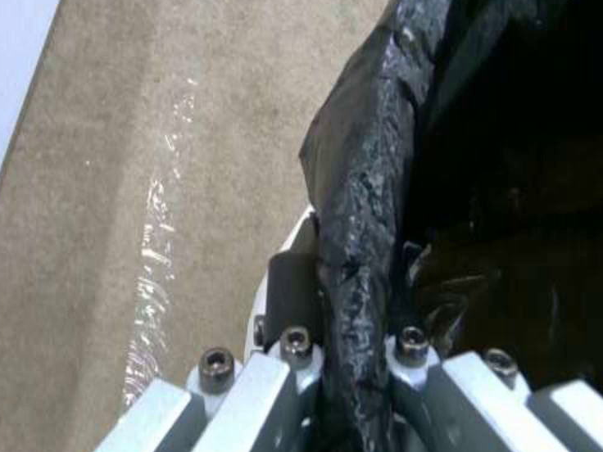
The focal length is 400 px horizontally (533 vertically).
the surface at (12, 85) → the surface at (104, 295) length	0.233 metres
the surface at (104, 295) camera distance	0.462 metres
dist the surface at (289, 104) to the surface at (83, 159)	0.295 metres
